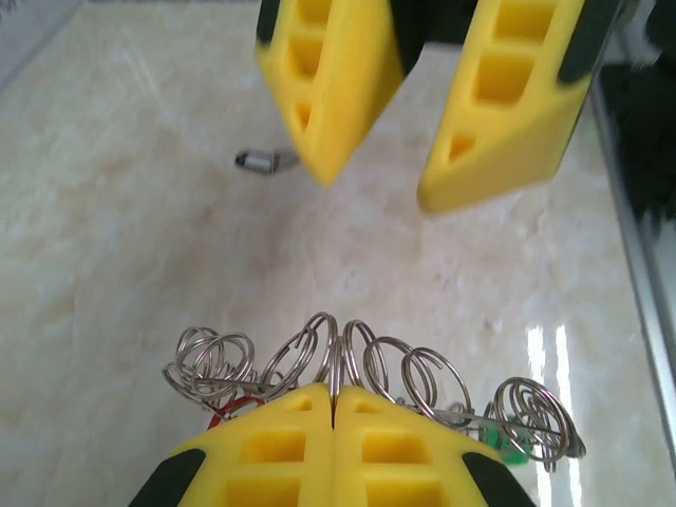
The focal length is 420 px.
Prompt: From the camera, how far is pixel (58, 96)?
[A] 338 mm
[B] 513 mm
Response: [B]

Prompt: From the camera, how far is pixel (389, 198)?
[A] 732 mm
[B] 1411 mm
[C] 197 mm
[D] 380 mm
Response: [D]

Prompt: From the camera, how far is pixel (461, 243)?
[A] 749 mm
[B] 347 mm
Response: [B]

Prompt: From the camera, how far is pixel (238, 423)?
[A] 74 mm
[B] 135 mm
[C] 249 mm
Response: [A]

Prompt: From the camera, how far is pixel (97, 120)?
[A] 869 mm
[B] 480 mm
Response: [B]

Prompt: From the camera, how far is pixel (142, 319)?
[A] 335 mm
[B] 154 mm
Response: [A]

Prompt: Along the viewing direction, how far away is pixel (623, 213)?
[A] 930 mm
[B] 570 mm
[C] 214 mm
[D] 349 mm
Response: [D]

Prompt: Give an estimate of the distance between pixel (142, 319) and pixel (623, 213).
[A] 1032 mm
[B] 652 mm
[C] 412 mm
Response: [C]

